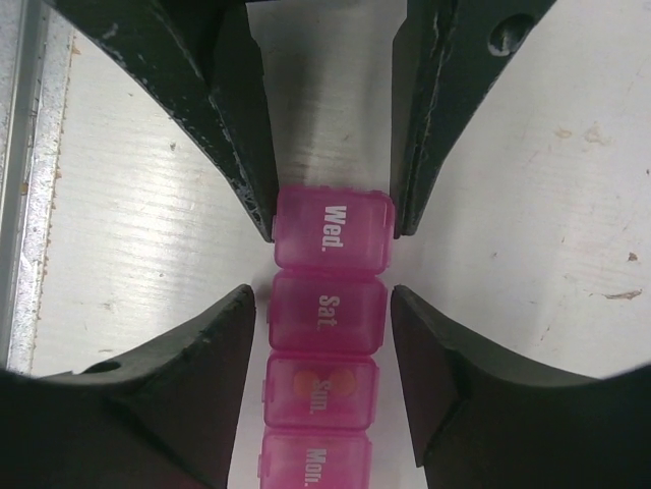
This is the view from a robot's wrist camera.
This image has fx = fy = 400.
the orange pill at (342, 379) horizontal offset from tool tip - Right 0.3 in.
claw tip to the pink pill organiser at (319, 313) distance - 0.6 in.
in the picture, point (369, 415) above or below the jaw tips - Below.
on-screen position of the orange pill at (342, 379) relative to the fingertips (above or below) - Below.
